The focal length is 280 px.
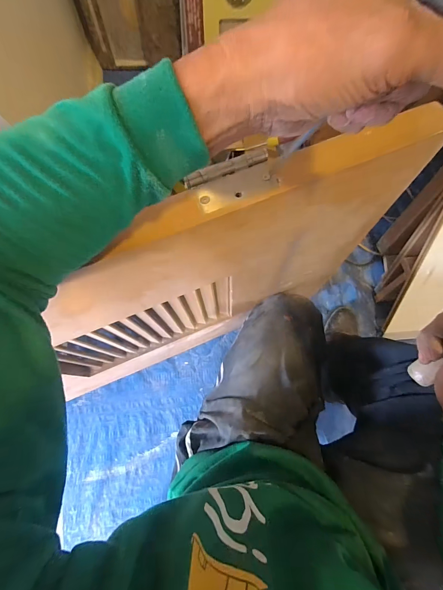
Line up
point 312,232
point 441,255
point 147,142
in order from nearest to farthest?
point 147,142
point 312,232
point 441,255

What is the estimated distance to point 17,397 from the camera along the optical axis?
15.3 cm

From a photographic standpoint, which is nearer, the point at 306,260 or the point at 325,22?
the point at 325,22

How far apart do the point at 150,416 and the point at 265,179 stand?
753 mm

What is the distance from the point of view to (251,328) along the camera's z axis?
0.594m

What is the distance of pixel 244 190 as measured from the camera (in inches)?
11.88

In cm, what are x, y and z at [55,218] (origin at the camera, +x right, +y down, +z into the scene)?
(-10.7, -4.9, 18.1)

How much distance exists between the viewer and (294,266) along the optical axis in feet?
1.793

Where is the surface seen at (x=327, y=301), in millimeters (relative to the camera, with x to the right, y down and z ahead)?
(338, 20, 894)

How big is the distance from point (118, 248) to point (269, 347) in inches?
14.47

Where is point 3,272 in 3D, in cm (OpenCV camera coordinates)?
(-13.7, -1.4, 17.8)

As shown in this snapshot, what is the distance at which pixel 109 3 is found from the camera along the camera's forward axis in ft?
2.683

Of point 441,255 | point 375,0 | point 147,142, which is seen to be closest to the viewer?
point 375,0

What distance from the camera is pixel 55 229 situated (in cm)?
18.5

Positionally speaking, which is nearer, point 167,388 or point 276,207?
point 276,207

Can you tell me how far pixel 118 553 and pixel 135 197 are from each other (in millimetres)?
213

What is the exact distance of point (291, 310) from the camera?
60.3 cm

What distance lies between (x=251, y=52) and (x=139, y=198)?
0.345 feet

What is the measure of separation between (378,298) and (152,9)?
1063 millimetres

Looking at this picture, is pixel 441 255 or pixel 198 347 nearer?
pixel 441 255

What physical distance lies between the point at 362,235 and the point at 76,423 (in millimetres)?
877

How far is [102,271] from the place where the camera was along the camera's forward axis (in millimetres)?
312

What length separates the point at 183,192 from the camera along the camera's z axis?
294 millimetres
